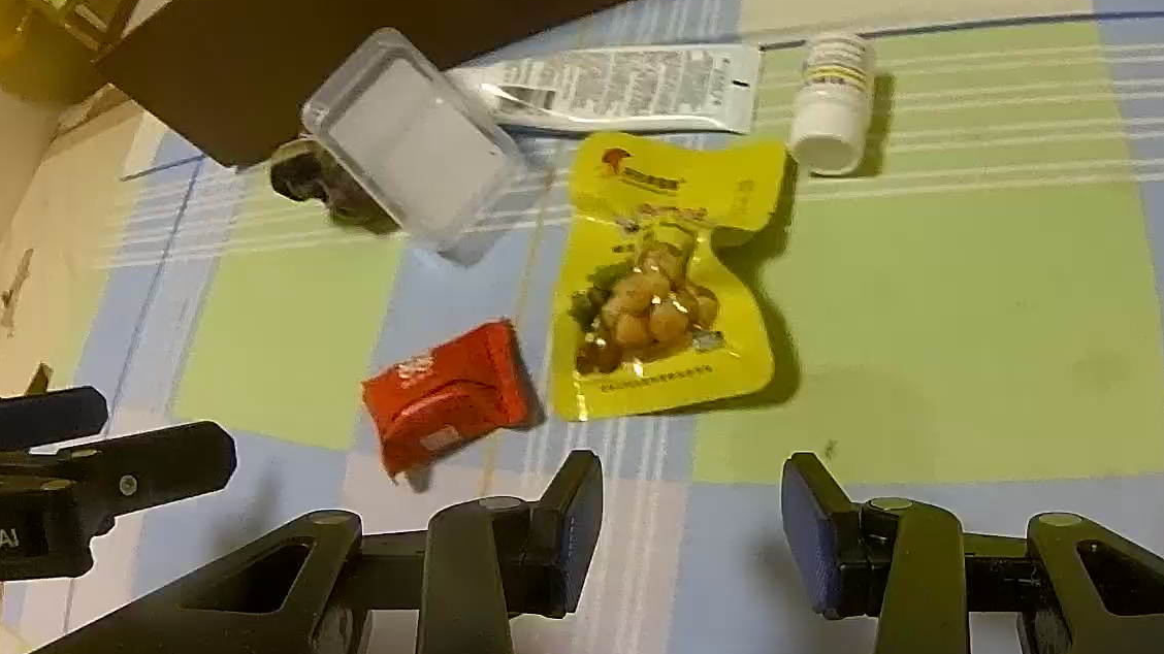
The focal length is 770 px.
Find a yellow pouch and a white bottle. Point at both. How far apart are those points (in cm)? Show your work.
Yellow pouch: pixel (660, 328), depth ≈ 24.1 cm
White bottle: pixel (838, 72), depth ≈ 25.5 cm
Difference in the image plane ≈ 10.5 cm
Depth difference = 25.5 − 24.1 = 1.4 cm
Distance = √(difference in the image plane² + depth difference²) = √(10.5² + 1.4²) = 10.6 cm
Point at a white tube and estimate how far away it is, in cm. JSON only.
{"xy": [609, 86], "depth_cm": 31.3}
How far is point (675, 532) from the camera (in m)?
0.229
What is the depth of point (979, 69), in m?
0.264
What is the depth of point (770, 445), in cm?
23.2
